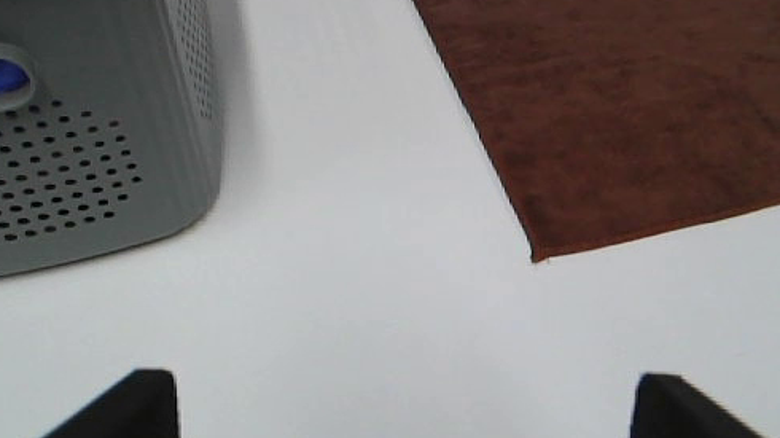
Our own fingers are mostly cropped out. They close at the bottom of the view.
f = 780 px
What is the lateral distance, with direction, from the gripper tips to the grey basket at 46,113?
Approximately 16.9 centimeters left.
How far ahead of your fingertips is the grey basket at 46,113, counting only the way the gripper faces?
27.4 centimeters or so.
